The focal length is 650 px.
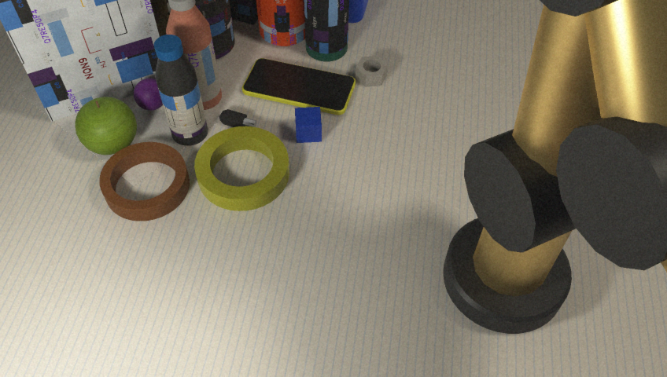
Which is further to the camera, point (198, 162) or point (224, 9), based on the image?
point (224, 9)

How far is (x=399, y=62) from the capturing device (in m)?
0.926

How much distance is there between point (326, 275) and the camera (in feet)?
2.370

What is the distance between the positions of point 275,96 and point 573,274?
0.431 metres

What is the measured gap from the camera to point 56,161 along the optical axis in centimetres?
81.4

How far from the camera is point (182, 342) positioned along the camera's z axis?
0.674 metres

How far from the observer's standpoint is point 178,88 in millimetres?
749

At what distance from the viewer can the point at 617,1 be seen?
382 mm

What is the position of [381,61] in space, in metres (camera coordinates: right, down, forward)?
(0.065, -0.174, 0.897)

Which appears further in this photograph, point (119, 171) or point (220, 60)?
point (220, 60)

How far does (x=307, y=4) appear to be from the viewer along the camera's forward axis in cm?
86.2

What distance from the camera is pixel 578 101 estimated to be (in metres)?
0.459

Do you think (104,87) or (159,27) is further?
(159,27)

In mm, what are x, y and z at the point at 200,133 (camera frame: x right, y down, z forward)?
(-167, -70, 823)

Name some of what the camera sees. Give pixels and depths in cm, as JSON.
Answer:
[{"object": "bottle", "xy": [197, 47], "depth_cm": 78.3}, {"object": "ball", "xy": [148, 94], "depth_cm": 83.3}]

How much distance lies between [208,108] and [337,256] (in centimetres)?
28.1

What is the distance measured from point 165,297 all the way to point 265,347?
0.125 metres

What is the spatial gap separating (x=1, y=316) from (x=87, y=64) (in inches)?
12.46
